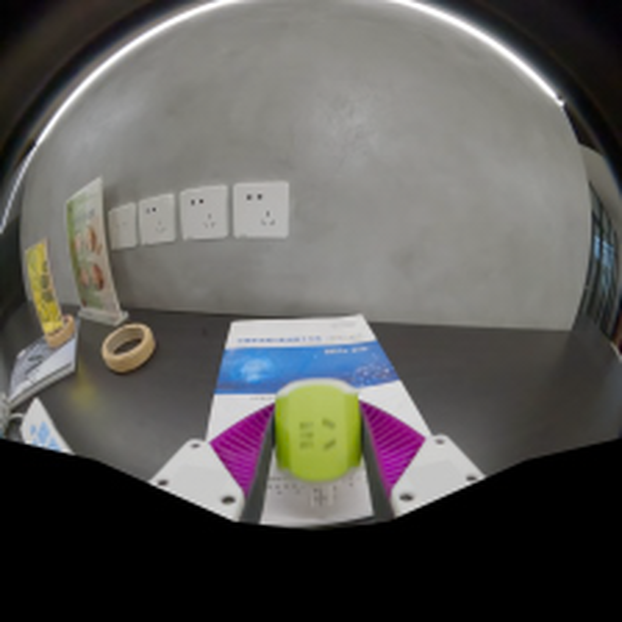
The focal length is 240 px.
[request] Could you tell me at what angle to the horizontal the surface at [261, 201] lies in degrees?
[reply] 88 deg
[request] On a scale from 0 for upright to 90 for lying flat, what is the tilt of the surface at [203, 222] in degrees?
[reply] 1 deg
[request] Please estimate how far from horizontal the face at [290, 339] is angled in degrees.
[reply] 1 deg
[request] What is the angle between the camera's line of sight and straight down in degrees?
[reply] 61 deg
